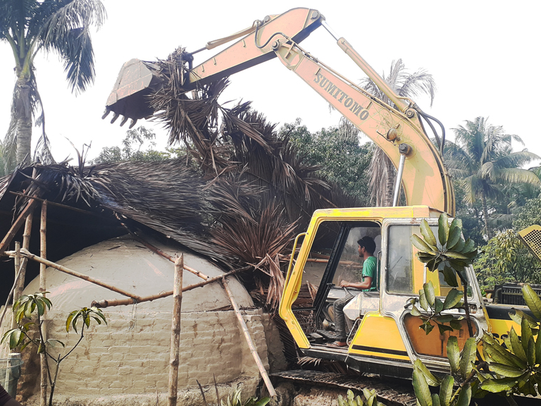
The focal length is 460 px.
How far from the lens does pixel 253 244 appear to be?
736 cm

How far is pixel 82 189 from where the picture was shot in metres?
6.66

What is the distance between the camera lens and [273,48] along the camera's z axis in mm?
7893

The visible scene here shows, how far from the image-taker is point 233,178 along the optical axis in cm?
891

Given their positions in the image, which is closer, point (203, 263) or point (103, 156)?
point (203, 263)

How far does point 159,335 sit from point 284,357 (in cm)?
210

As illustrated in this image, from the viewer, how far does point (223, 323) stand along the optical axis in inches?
254

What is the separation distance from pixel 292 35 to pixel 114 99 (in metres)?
3.54

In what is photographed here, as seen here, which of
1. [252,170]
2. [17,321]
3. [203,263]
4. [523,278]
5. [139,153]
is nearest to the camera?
[17,321]

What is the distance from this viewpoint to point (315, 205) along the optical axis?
9.98m

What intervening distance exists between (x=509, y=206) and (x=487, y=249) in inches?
568

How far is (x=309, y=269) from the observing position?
8.70 meters

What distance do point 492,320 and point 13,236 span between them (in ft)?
18.6

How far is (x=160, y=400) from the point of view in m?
5.76

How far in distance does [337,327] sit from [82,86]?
15382mm

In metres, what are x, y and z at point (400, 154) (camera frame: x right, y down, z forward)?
(1.79, -0.66, 6.21)

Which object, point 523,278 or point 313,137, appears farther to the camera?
point 313,137

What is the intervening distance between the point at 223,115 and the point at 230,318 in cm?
405

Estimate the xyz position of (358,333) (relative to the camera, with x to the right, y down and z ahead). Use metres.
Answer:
(0.92, 1.35, 4.72)

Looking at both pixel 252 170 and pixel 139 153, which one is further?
pixel 139 153

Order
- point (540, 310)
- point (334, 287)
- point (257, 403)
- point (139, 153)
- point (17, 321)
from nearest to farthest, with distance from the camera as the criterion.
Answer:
point (540, 310) < point (257, 403) < point (17, 321) < point (334, 287) < point (139, 153)

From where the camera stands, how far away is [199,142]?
850 centimetres

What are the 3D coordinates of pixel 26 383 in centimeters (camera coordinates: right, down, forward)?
(-284, 211, 560)
